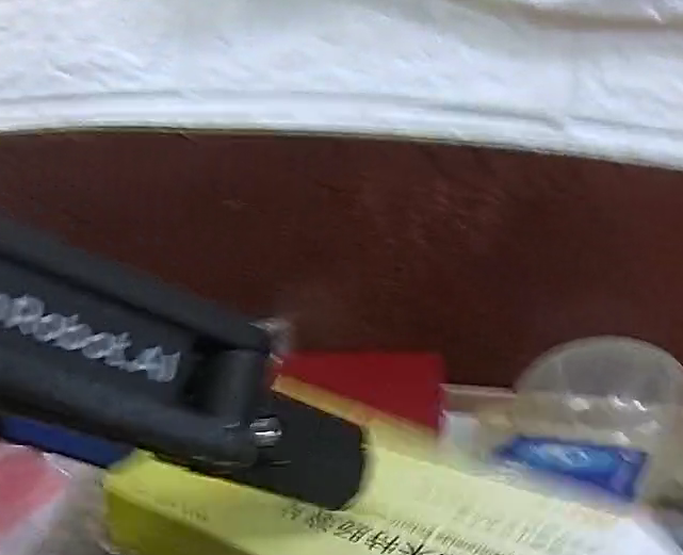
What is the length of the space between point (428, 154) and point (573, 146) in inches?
2.85

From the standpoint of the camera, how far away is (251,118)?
1.400ft

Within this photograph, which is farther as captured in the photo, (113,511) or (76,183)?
(76,183)

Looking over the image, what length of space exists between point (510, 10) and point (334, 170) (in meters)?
0.122

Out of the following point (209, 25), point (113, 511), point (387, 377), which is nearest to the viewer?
point (113, 511)

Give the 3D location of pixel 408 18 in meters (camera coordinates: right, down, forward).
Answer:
(0.030, -0.136, 0.401)

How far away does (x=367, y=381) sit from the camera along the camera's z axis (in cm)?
29.8

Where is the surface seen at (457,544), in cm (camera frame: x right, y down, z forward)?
(2.1, 5.0, 14.2)

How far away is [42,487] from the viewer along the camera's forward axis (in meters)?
0.425

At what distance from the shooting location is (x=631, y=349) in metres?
0.332

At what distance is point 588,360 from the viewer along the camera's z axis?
33.7 cm

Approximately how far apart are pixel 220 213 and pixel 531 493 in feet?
0.987

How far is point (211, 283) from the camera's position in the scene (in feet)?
1.401

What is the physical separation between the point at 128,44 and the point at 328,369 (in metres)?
0.239

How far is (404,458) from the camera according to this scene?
0.522ft

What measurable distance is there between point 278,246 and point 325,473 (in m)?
0.273

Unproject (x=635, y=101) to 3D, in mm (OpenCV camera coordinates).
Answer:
(146, -95, 386)

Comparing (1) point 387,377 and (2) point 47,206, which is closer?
(1) point 387,377

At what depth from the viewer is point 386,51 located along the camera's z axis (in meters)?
0.407

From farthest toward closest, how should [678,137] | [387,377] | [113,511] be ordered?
[678,137] → [387,377] → [113,511]

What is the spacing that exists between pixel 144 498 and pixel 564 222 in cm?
26.1

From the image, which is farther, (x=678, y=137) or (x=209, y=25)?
(x=209, y=25)

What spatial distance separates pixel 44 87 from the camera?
0.448 meters
